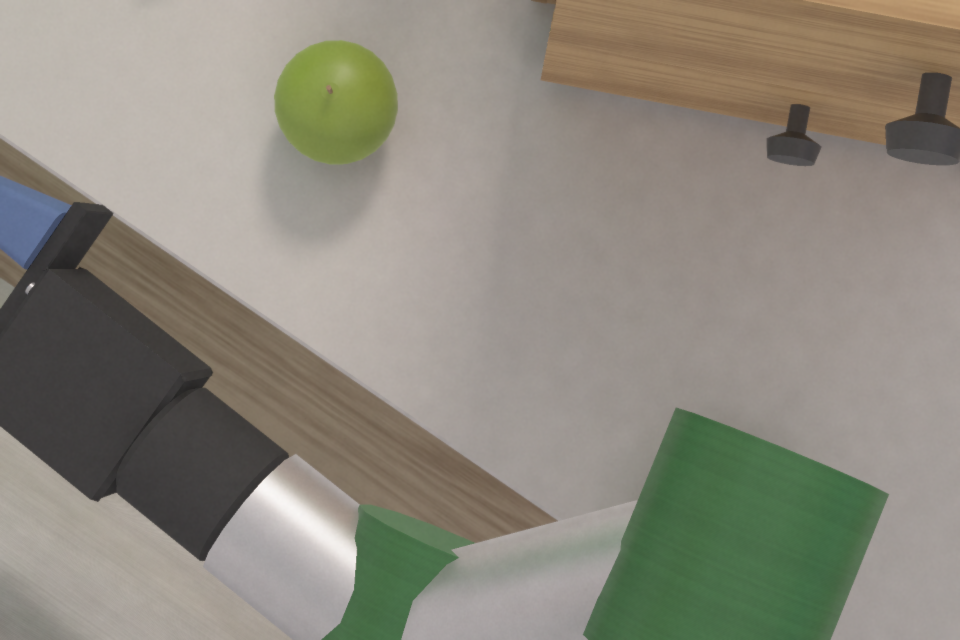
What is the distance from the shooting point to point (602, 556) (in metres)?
0.434

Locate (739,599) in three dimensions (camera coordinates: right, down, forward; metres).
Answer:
(0.070, 0.075, 0.401)

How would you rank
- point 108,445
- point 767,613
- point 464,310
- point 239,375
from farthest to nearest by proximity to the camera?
point 239,375 > point 464,310 > point 108,445 > point 767,613

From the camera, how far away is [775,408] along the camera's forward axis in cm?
81.1

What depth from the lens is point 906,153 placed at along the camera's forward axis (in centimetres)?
50.2

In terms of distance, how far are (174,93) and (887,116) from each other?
379 mm

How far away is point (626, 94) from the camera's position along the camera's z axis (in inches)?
31.52

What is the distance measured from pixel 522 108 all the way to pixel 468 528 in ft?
2.442

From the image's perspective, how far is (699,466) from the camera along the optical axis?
412mm

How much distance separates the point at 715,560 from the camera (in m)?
0.403

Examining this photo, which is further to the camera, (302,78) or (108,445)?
(302,78)

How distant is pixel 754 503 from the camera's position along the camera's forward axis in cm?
40.2

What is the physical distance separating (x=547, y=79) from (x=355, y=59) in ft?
0.349

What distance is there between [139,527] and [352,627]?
0.433m

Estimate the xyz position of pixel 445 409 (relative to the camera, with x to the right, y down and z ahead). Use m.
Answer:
(-0.019, 0.049, 0.811)

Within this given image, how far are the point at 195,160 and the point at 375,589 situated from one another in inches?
15.54

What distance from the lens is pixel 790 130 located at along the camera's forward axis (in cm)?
74.6

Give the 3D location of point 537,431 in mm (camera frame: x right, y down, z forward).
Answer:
(31, 61, 811)

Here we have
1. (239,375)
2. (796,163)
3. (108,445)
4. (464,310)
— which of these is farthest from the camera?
(239,375)

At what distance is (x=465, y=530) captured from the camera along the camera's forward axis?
1487 mm

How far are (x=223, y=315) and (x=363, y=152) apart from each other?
0.748 metres
